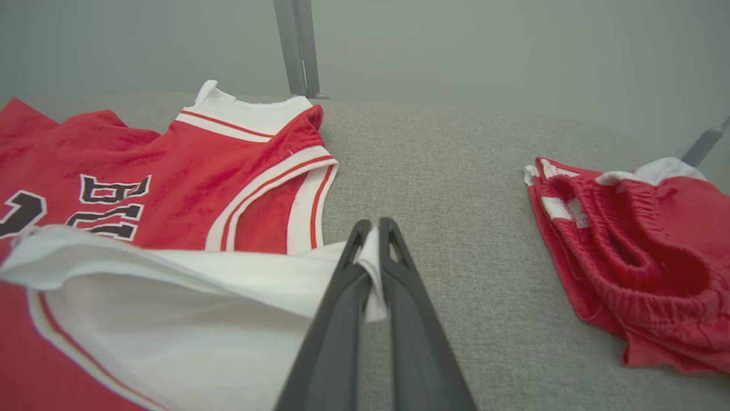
- From where the camera sits, does the spot at [485, 95] lie nearer than the spot at [256, 131]?
= no
- Which object lies further away from the lens, the spot at [162, 205] or the spot at [531, 315]?
= spot at [162, 205]
- How much distance separates the camera from the spot at [278, 201] in centimeters? Digits only.
= 20.7
- Which is further into the scene, the spot at [647, 170] or the spot at [169, 60]?
= spot at [169, 60]
- Compute the norm of the vector from the spot at [647, 170] to the spot at [531, 315]. Answer in centimeters. Digits only.
= 13.9
